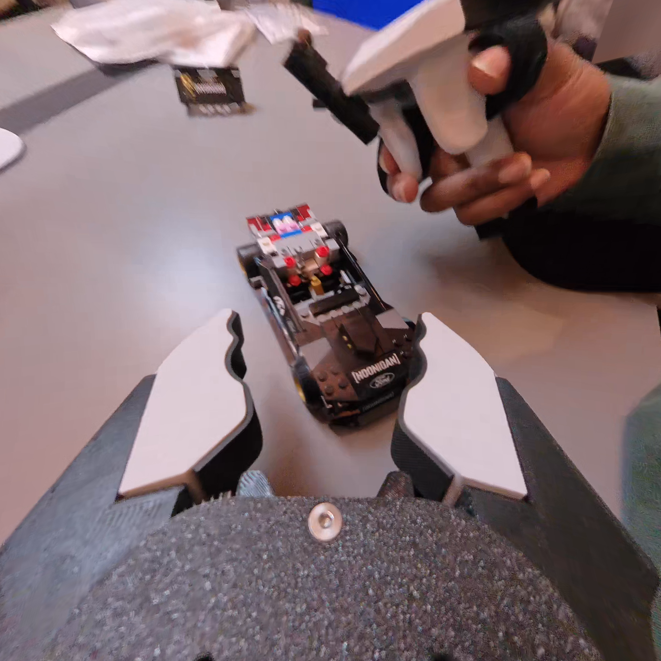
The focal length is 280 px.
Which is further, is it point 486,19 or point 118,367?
point 118,367

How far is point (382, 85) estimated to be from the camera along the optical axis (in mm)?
123

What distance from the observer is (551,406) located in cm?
18.4

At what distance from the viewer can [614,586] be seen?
0.04 metres

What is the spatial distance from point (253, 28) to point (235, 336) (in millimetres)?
535

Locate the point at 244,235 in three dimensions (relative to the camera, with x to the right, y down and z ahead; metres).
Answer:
(-0.069, -0.076, 0.223)

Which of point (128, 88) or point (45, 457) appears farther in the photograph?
point (128, 88)

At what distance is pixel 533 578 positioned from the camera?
0.04 m

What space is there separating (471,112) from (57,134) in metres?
0.35

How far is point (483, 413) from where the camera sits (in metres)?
0.07

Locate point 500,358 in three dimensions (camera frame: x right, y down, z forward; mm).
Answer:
(120, 20, 197)

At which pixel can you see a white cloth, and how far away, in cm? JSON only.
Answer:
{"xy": [150, 35], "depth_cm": 31.3}

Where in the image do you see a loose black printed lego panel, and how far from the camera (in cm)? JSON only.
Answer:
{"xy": [211, 89], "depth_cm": 28.1}

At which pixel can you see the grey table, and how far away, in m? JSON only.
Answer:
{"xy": [107, 214], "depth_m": 0.217}

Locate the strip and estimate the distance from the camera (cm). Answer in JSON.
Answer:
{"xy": [329, 89], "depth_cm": 11.5}

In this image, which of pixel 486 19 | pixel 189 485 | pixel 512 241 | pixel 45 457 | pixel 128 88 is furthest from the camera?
pixel 128 88

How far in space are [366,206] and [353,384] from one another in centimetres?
18.2

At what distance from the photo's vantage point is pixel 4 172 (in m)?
0.23

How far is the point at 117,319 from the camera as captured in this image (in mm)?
178

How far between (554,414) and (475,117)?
18.2cm

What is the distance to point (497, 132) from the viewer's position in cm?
16.6

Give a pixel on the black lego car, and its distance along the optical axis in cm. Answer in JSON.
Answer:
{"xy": [322, 332], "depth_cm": 15.9}
